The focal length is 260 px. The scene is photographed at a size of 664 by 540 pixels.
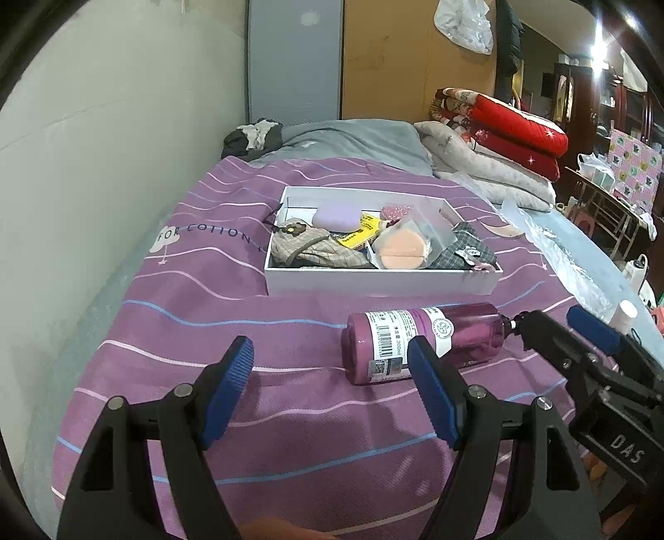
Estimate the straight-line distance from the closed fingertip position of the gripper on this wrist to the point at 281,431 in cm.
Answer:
6.7

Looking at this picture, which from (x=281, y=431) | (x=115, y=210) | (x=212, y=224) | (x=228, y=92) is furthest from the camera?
(x=228, y=92)

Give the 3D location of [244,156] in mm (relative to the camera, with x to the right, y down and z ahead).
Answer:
(-280, -389, 752)

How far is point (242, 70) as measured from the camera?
0.807m

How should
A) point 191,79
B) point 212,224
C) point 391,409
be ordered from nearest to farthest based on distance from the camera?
1. point 391,409
2. point 212,224
3. point 191,79

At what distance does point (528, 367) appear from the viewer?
0.584 feet

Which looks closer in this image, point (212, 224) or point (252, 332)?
point (252, 332)

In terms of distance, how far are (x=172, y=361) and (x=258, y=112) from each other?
117.4 centimetres

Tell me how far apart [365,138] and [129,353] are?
87.0cm

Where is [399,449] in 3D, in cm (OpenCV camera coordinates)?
(4.3, 10.7, 12.5)

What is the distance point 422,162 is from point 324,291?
730mm

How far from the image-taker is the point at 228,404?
0.261 feet

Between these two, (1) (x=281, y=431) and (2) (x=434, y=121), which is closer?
(1) (x=281, y=431)

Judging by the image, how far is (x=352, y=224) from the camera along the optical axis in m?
0.306

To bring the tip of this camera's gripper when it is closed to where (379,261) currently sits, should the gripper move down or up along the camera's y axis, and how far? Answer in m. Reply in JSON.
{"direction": "up", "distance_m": 0.049}

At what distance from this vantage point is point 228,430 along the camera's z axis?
12.6 cm

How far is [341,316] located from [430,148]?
0.915 metres

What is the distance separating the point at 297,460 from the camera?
11.6cm

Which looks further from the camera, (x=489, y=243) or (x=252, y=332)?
(x=489, y=243)

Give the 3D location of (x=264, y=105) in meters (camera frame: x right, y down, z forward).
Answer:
(-0.291, -0.768, 0.952)

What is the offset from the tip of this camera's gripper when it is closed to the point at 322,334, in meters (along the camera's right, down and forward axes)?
(-0.005, 0.014, 0.073)

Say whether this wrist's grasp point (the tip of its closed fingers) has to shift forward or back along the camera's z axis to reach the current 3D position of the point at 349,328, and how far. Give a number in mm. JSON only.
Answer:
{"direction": "forward", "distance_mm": 61}

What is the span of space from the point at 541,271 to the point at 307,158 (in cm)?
60.0

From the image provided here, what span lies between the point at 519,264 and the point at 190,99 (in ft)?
2.724

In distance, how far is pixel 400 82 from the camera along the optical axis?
87.6cm

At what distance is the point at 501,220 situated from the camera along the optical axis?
1.316 feet

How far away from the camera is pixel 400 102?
36.86 inches
